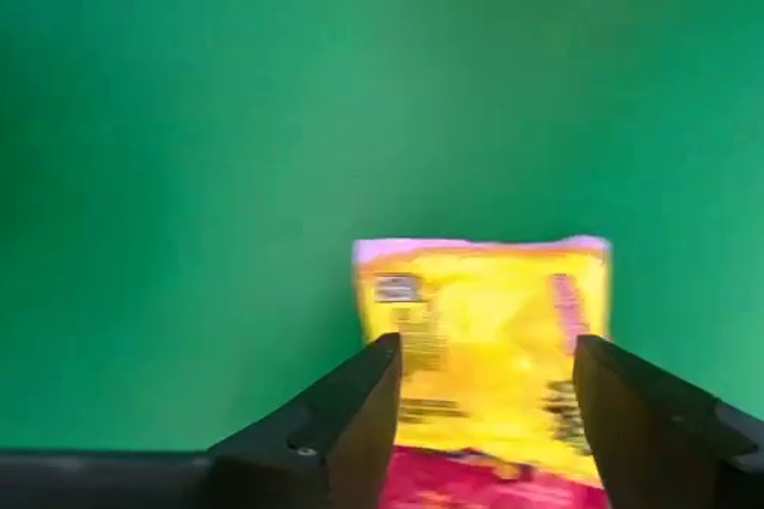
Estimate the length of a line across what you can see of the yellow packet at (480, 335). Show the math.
Real size ≈ 6.3 cm
Edges: (478, 451), (483, 245)
Size in the image = √((483 − 478)² + (451 − 245)²) = 206 px
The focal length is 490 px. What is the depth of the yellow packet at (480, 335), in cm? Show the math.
Distance from the camera = focal length × real size ÷ size in the image = 490 × 6.3 ÷ 206 = 15.0 cm
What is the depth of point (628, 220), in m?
0.166
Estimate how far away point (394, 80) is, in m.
0.160
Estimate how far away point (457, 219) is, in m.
0.160
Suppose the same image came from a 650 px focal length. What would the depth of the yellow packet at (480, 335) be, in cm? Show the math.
Distance from the camera = focal length × real size ÷ size in the image = 650 × 6.3 ÷ 206 = 19.9 cm
